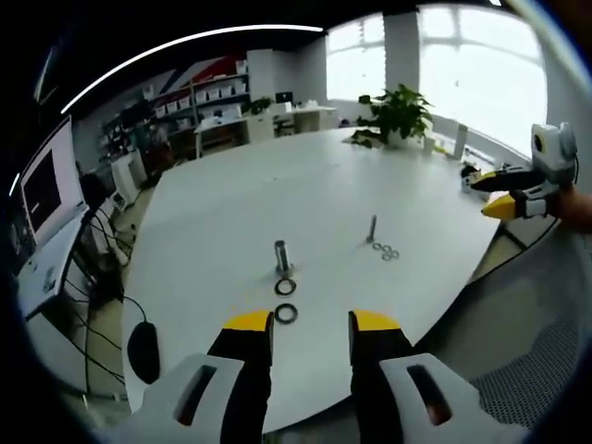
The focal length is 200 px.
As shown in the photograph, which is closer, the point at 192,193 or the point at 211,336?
the point at 211,336

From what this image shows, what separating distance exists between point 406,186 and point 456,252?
0.991ft

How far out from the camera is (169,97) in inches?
126.32

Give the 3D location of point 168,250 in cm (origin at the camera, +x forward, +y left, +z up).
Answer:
(37.9, 33.1, -5.8)

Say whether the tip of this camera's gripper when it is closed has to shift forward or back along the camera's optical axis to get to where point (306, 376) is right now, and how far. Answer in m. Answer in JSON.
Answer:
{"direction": "forward", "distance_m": 0.070}

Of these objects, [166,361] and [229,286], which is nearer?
[166,361]

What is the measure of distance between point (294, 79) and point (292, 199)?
18.141 feet

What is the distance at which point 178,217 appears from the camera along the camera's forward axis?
1.589 feet

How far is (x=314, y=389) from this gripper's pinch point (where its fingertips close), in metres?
0.160

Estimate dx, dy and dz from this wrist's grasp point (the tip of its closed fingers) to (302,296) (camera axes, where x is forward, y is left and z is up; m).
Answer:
(0.169, 0.007, -0.060)

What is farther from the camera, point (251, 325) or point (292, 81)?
point (292, 81)

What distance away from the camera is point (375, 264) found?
33.7cm

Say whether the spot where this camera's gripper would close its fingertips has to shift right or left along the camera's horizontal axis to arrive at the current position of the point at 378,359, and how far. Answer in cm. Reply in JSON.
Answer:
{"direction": "right", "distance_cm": 3.0}

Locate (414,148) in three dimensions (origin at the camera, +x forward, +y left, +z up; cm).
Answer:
(96.5, -62.6, 45.4)

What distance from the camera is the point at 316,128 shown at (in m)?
3.196

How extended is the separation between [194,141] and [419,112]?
5113mm

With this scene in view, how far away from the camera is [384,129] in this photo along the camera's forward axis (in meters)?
0.808

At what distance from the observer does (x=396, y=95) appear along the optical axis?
2.553 ft

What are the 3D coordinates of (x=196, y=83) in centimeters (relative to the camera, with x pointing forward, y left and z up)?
(329.2, 275.6, 350.9)

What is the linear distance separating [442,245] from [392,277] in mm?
164

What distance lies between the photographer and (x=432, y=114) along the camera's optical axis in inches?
74.50

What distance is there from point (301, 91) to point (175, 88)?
342.1 cm

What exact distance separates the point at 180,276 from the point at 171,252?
3.59 inches

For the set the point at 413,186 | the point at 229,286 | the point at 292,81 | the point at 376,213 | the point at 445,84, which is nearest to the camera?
the point at 229,286

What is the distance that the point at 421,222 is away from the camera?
42.5cm

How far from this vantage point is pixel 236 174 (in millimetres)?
698

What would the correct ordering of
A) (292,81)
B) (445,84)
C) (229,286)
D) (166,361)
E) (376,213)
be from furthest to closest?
(292,81) > (445,84) > (376,213) > (229,286) > (166,361)
